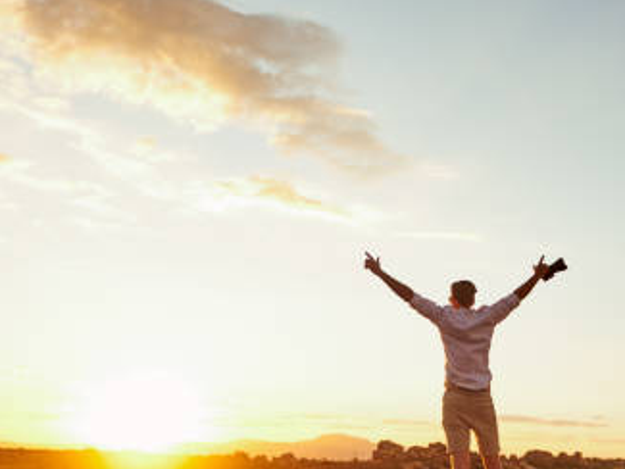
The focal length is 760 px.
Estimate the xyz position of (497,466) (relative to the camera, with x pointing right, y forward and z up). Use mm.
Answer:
(1917, 7806, -2407)

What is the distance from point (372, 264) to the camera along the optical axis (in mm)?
8130

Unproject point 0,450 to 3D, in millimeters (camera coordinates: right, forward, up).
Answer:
(-27035, 69508, -19013)

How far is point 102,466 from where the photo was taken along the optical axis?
6046cm

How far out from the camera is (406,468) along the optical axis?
205 ft

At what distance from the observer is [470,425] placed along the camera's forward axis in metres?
7.89

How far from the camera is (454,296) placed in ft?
26.6

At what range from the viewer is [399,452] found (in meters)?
77.7

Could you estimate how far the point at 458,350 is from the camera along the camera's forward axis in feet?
25.8

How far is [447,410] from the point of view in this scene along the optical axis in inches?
312

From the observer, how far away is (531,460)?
2941 inches
